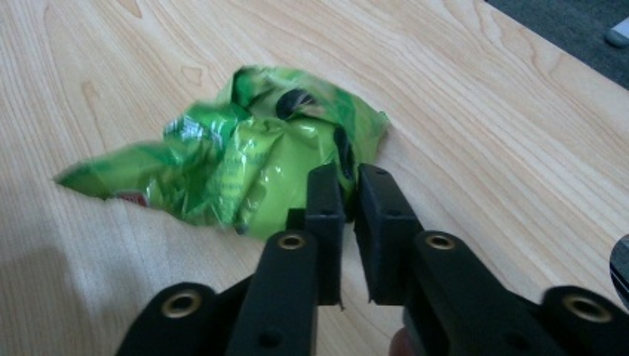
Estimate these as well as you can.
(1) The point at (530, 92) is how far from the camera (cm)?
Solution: Depth: 18.7 cm.
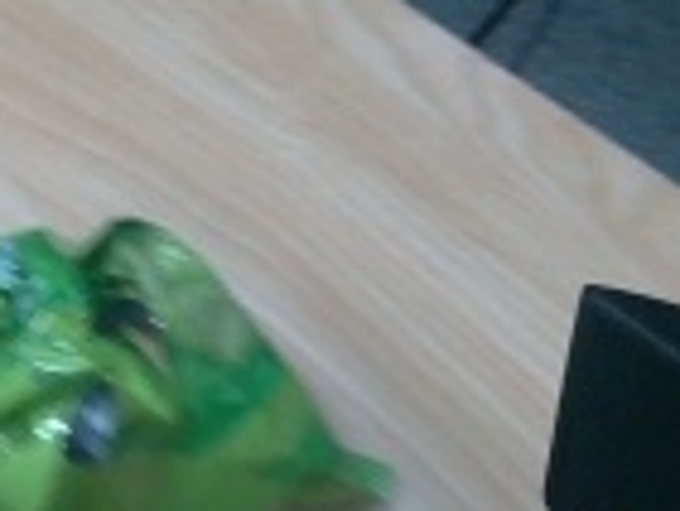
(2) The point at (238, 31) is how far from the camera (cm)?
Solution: Depth: 34.0 cm.
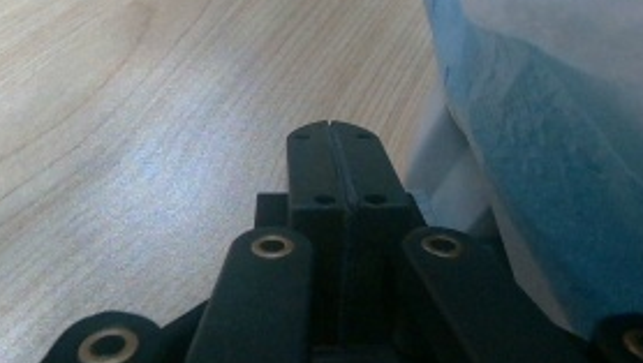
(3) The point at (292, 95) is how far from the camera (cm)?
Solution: Depth: 14.4 cm.
